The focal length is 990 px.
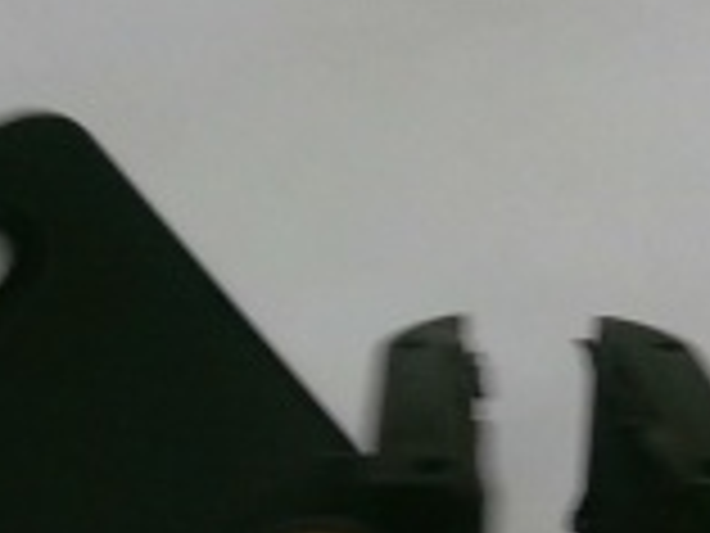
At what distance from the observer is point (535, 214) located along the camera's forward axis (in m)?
0.215

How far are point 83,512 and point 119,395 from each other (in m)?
0.022

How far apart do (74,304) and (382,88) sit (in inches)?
3.84

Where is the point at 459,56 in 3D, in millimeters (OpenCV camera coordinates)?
(27, -52, 253)

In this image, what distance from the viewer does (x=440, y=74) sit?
247 mm

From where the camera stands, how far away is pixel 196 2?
264 mm

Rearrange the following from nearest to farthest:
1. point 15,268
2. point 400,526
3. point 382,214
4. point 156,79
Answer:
point 400,526 < point 15,268 < point 382,214 < point 156,79

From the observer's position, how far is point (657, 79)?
25.0 centimetres

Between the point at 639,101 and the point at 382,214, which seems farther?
the point at 639,101

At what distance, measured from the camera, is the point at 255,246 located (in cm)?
20.6

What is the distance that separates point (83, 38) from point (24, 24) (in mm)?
15

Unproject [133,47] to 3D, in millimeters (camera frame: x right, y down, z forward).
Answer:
(-53, -52, 250)

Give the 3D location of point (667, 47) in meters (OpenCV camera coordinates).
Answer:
(0.082, -0.057, 0.259)

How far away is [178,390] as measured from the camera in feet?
0.555

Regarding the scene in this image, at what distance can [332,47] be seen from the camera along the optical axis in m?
0.253

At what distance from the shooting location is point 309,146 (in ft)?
0.746

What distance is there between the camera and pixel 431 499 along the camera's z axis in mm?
79

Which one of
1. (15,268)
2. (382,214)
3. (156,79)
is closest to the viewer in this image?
(15,268)

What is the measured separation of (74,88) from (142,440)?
0.352 feet

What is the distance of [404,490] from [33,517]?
93 mm

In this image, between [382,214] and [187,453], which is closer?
[187,453]

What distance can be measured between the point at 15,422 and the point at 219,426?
1.29 inches

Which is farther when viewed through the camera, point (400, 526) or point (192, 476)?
point (192, 476)
